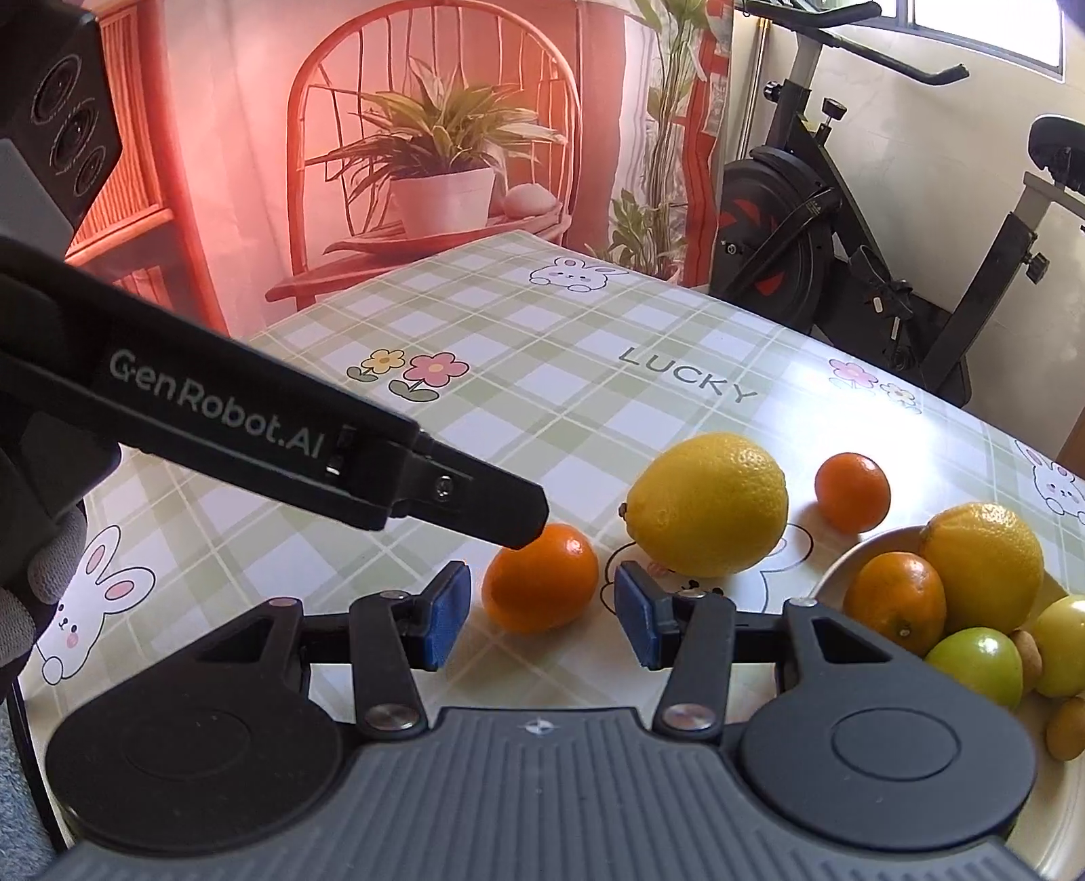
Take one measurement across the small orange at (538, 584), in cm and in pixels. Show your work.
True size ≈ 4.3 cm
Endpoints: (486, 613), (596, 554)
Apparent size = sqrt((596 - 486)^2 + (613 - 554)^2) = 125 px
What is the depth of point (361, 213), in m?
0.539
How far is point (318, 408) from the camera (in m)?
0.070
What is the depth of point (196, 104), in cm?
34.6
